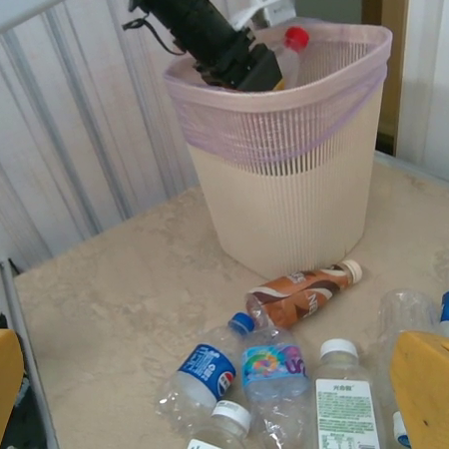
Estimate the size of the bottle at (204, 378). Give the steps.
Actual size ~ 15.0 cm
Edge pixels: (170, 420), (252, 321)
Size in pixels = sqrt((252 - 170)**2 + (420 - 321)**2) = 129 px
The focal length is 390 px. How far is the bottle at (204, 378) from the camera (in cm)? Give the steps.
Distance from the camera = focal length * actual size / size in pixels = 390 * 15.0 / 129 = 45.3 cm
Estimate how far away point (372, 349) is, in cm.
46.8
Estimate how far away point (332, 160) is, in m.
0.456
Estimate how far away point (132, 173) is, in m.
0.842
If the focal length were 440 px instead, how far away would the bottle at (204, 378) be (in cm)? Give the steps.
Distance from the camera = focal length * actual size / size in pixels = 440 * 15.0 / 129 = 51.2 cm
